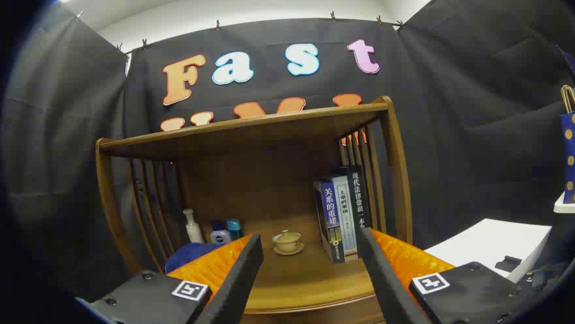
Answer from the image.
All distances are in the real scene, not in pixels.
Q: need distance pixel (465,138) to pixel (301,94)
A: 104.1 centimeters
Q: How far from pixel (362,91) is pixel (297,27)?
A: 68.6 centimeters
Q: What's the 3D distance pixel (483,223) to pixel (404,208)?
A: 61.1 centimeters
